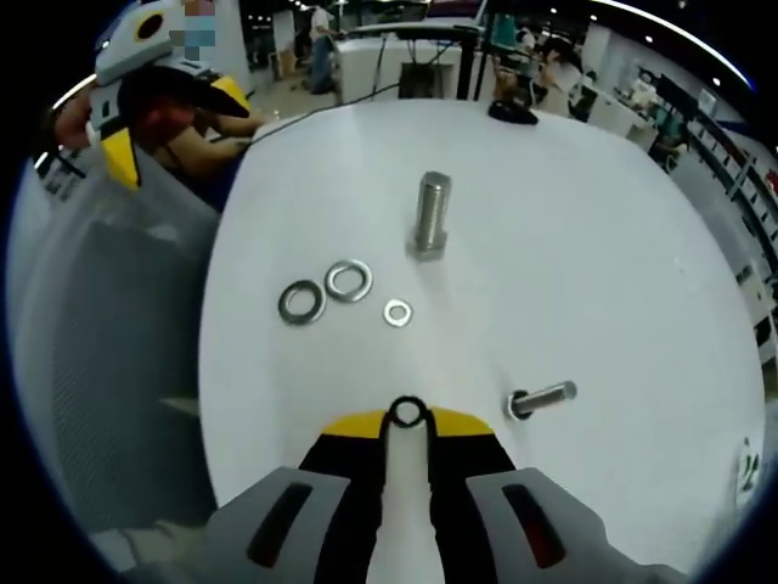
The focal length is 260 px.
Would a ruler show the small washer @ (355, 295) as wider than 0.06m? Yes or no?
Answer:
no
